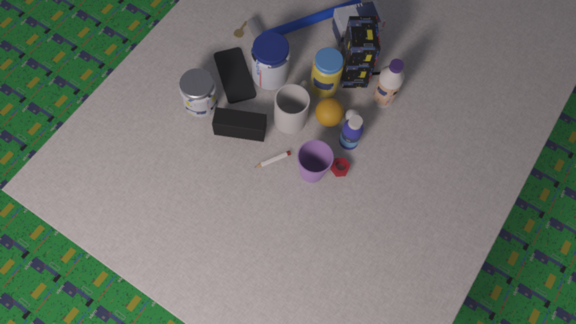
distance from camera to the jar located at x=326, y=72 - 115.7 cm
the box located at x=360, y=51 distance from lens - 113.2 cm
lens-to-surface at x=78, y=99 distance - 214.0 cm
